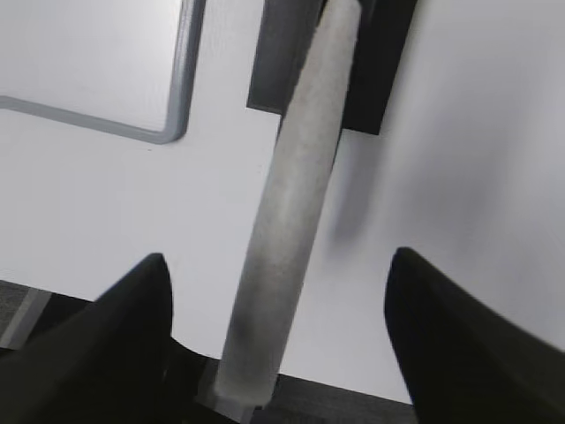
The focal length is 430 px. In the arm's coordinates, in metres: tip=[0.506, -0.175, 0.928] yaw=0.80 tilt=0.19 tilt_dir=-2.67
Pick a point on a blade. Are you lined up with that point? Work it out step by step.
Blade: at (291, 204)
Spot straight below the gripper: (280, 286)
Gap right in the image ≈ 0.002 m
Gap up in the image ≈ 0.023 m
Image right, in the arm's axes = (cos(yaw), sin(yaw)) = (cos(0.80), sin(0.80)) = (0.697, 0.717)
Image up, in the arm's axes = (-sin(yaw), cos(yaw)) = (-0.717, 0.697)
Move = gap right * image right + gap up * image up = 0.002 * (0.697, 0.717) + 0.023 * (-0.717, 0.697) = (-0.015, 0.017) m
Target = tip + move = (0.506, -0.175) + (-0.015, 0.017) = (0.491, -0.158) m
Distance to move = sqrt((-0.015)^2 + 0.017^2) = 0.023 m
Lined up (within 0.02 m)? 0.023 >= 0.02, so no
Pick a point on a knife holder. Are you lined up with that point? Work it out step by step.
Knife holder: at (380, 71)
Spot straight below the gripper: (280, 286)
Gap right in the image ≈ 0.032 m
Gap up in the image ≈ 0.046 m
Image right, in the arm's axes = (cos(yaw), sin(yaw)) = (cos(0.80), sin(0.80)) = (0.697, 0.717)
Image up, in the arm's axes = (-sin(yaw), cos(yaw)) = (-0.717, 0.697)
Move = gap right * image right + gap up * image up = 0.032 * (0.697, 0.717) + 0.046 * (-0.717, 0.697) = (-0.011, 0.055) m
Target = tip + move = (0.506, -0.175) + (-0.011, 0.055) = (0.495, -0.120) m
Distance to move = sqrt((-0.011)^2 + 0.055^2) = 0.056 m
Lined up (within 0.02 m)? 0.056 >= 0.02, so no
